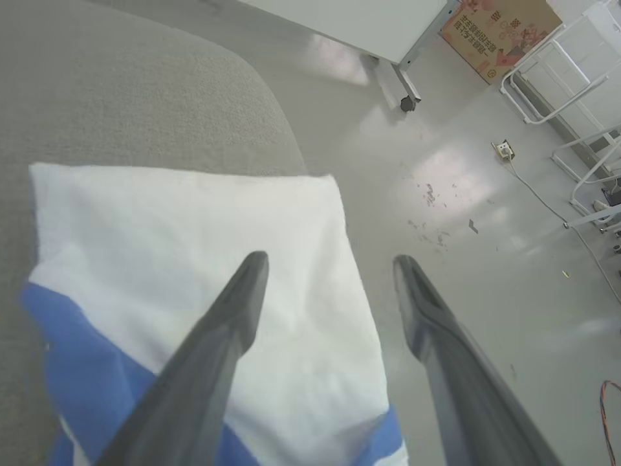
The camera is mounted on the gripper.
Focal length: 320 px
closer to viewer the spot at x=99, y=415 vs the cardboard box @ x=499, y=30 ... spot at x=99, y=415
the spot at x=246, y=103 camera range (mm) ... 332
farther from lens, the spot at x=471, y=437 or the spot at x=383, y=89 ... spot at x=383, y=89
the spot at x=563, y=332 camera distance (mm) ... 1167
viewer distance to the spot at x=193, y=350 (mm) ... 72
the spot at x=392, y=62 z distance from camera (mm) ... 1228
